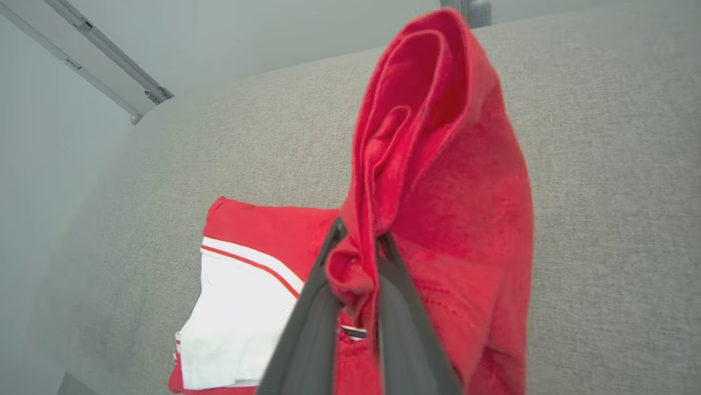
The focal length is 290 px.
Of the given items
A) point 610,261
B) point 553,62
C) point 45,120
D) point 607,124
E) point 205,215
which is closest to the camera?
point 610,261

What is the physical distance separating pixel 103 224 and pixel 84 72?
0.675 m

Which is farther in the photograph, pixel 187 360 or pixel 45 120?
pixel 45 120

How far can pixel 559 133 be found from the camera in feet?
0.733

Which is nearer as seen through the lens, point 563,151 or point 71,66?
point 563,151

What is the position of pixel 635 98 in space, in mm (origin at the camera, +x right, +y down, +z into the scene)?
(224, -78, 216)

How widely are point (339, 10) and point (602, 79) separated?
0.517 metres

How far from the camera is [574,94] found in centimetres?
23.6

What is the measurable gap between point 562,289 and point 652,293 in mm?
48

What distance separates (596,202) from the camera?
192 mm

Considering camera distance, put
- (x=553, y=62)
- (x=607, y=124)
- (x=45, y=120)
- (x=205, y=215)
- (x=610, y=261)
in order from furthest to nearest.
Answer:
(x=45, y=120)
(x=205, y=215)
(x=553, y=62)
(x=607, y=124)
(x=610, y=261)

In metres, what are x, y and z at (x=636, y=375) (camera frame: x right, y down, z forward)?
(0.158, 0.098, 0.147)

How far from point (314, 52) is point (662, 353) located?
0.748 m

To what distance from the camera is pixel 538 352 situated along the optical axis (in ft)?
0.553

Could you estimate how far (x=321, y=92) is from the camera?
363 mm

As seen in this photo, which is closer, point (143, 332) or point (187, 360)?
point (187, 360)

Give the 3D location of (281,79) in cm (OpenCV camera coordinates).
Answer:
(-10.2, -17.4, 42.0)

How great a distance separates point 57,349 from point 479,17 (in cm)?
85.8

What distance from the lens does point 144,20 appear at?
70.1 centimetres

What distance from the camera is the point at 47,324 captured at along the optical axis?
0.374 metres

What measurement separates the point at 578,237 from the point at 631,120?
0.107 meters

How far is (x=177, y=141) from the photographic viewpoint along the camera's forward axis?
17.56 inches

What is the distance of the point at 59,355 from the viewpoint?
1.118 feet
